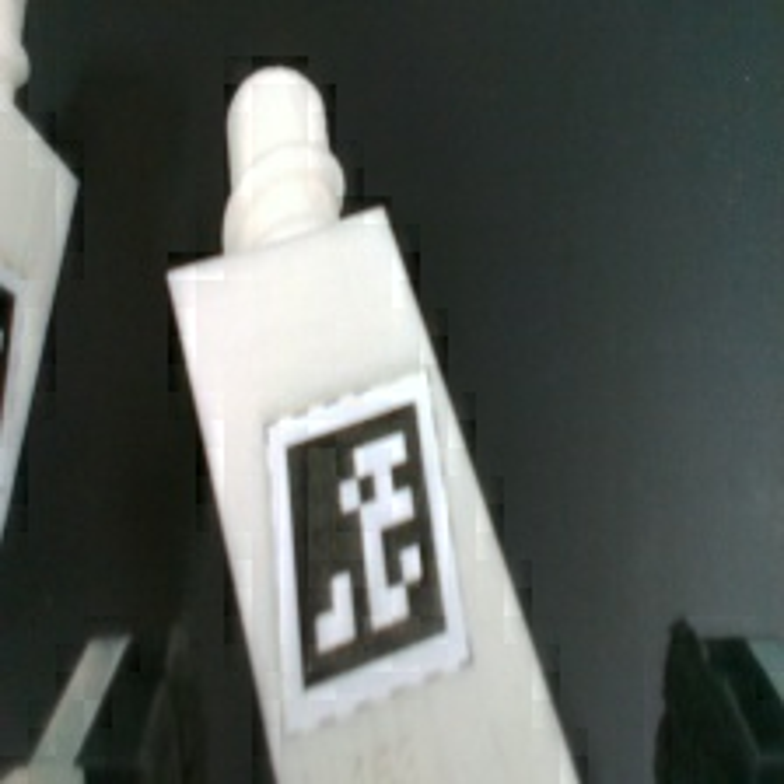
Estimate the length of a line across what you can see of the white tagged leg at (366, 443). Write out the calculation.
True span ~ 3.5 cm
Edge pixels: (218, 491), (451, 416)
Span in the image = sqrt((451 - 218)**2 + (491 - 416)**2) = 245 px
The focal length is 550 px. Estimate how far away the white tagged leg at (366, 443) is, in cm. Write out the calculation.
Depth = focal length * true span / span in the image = 550 * 3.5 / 245 = 7.9 cm
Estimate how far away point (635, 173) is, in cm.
13.9
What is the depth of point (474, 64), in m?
0.147
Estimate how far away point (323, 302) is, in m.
0.088
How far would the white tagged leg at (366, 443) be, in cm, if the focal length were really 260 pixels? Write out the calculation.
Depth = focal length * true span / span in the image = 260 * 3.5 / 245 = 3.7 cm
